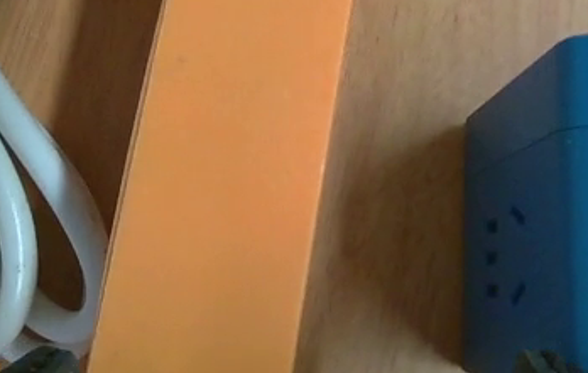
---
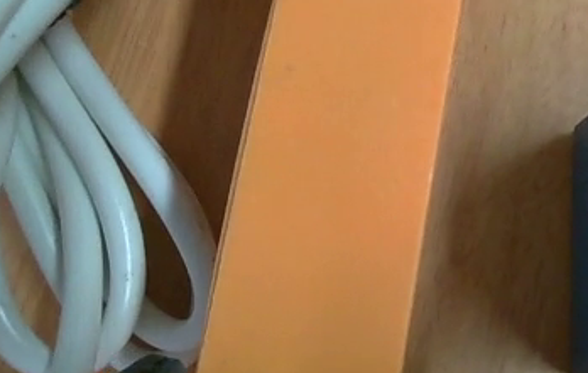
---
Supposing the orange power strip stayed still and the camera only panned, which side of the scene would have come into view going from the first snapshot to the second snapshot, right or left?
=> left
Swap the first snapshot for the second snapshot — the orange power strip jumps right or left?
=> right
